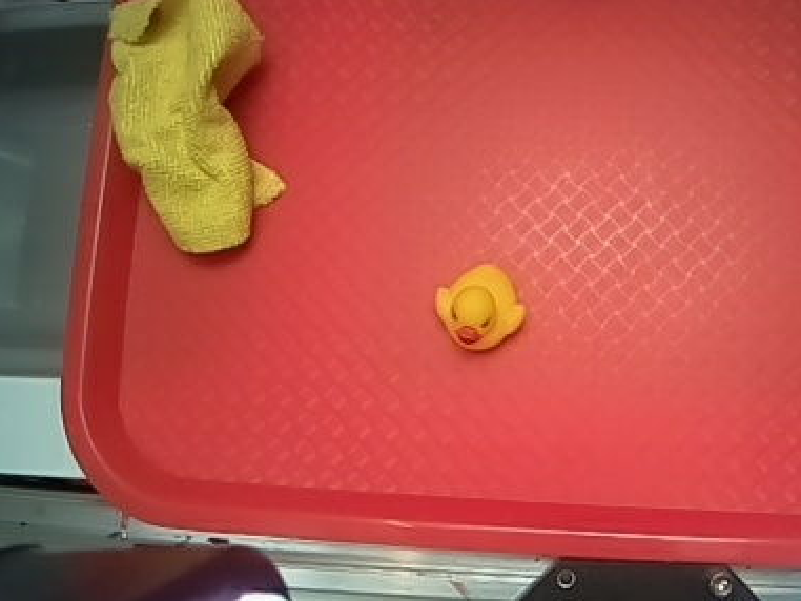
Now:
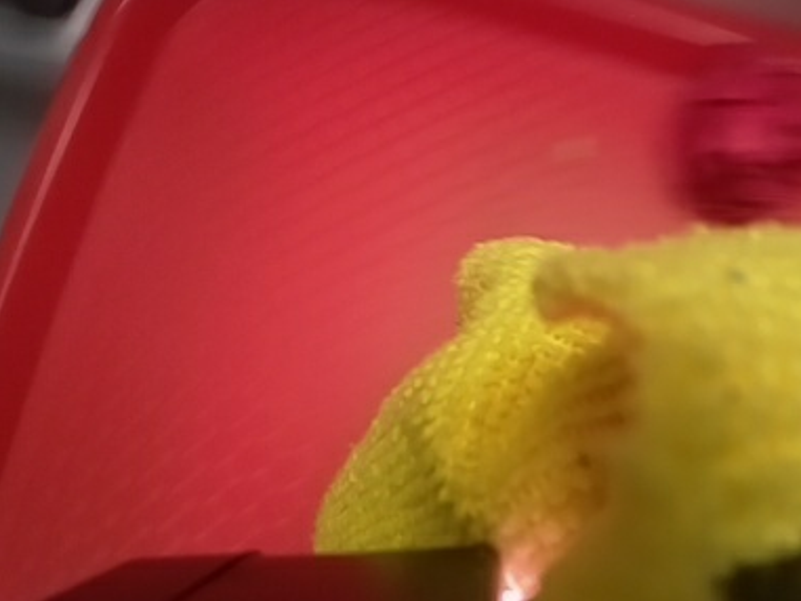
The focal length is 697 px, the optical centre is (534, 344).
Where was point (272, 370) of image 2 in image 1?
[303, 158]
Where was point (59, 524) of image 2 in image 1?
[183, 303]
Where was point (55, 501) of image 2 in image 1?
[176, 289]
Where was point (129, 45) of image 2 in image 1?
out of view
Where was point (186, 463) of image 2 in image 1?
[261, 236]
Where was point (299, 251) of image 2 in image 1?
[299, 75]
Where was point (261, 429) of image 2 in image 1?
[307, 199]
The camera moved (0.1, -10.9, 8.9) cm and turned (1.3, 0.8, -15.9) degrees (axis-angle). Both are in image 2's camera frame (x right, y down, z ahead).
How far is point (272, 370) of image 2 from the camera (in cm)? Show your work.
Match in image 1: (303, 158)
Lens distortion: small
With the camera's turn undone = (303, 158) rotated by (-1.3, -0.8, 15.9) degrees = (351, 117)
Disparity in y = 117 - 370 = -253 px
Pixels from centre = 117 - 344 = -227 px
Depth = (focal length * move down - pixels from centre * move ahead) / disparity = (697 * (-10.9) - (-227) * 8.9) / (-253) = (-7597.3 - (-2020.3)) / (-253) = -5577 / (-253) = 22.0 cm
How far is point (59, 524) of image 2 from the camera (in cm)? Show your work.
Match in image 1: (183, 303)
Lens distortion: too large to triangulate
Estimated depth ~ 20.7 cm
